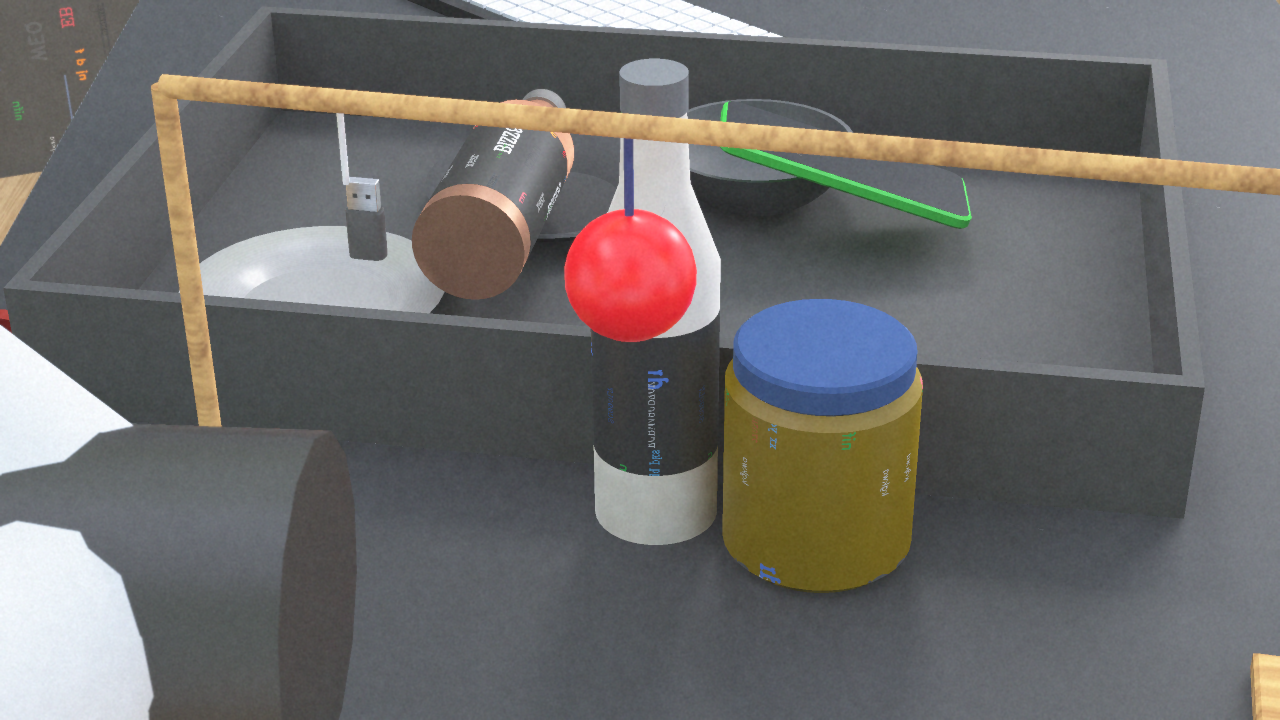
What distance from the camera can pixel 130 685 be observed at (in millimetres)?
422

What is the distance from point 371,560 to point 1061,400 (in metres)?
0.337

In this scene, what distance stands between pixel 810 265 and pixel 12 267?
478 millimetres

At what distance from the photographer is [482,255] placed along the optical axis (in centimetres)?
111.5

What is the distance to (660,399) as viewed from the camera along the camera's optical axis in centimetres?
92.9

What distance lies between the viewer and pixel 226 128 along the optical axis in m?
1.305

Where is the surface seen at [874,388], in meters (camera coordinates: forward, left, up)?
(0.883, -0.102, -0.012)

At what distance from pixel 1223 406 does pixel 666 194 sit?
36.2 cm

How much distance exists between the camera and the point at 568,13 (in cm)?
152.7

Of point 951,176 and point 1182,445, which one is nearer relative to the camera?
point 1182,445

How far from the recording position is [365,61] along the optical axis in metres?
1.374

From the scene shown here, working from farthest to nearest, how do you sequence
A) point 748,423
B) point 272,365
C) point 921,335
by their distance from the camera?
1. point 921,335
2. point 272,365
3. point 748,423

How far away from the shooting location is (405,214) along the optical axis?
4.156 ft

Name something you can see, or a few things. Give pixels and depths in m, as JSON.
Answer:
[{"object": "plug", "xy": [365, 220], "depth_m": 0.772}, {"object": "jar", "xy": [821, 445], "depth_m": 0.889}]

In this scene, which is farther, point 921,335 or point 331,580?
point 921,335

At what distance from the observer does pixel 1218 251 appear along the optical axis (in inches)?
48.13

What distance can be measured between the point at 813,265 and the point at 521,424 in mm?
258

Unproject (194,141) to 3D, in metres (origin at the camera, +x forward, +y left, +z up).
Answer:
(1.253, 0.275, 0.135)
